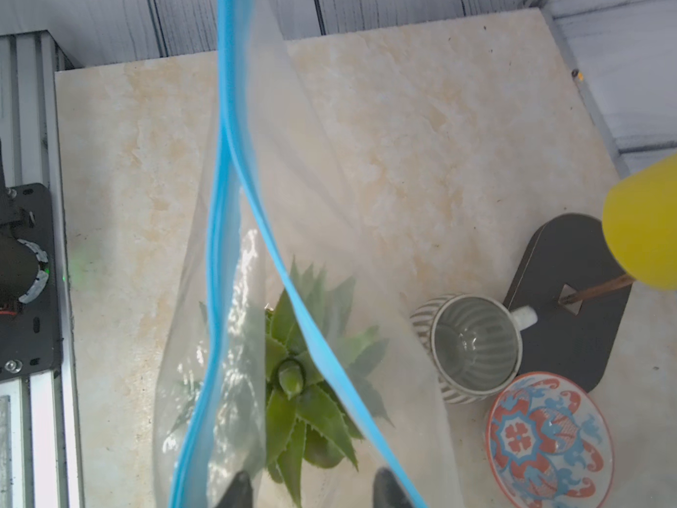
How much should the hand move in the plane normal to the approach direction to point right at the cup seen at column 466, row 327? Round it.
right by 15 centimetres and down by 9 centimetres
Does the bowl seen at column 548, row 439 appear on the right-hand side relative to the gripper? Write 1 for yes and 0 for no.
1
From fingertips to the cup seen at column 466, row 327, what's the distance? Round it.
about 29 centimetres
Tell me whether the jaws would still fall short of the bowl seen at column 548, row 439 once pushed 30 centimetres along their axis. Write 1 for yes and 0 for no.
0
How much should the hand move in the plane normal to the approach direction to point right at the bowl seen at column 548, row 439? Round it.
right by 23 centimetres and down by 18 centimetres
